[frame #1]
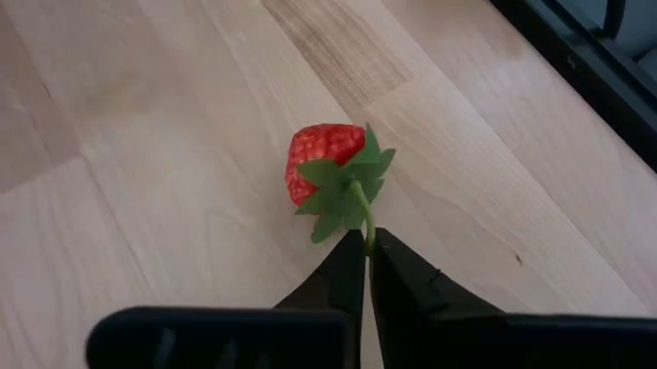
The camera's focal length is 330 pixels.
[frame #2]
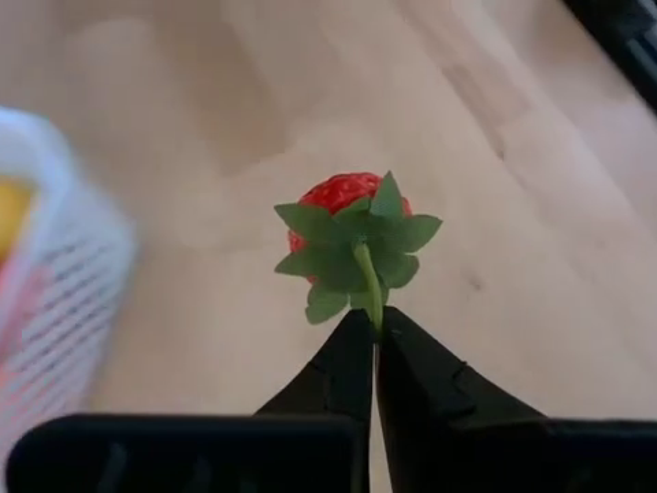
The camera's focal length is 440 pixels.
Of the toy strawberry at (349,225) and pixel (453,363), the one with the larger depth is the toy strawberry at (349,225).
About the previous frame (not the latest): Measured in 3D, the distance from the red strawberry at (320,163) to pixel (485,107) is 8 cm.
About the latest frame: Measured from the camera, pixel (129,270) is 22 cm away.
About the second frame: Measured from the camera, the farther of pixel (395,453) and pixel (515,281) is pixel (515,281).
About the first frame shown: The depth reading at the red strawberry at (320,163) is 10 cm.
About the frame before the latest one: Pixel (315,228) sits 11 cm from the camera.
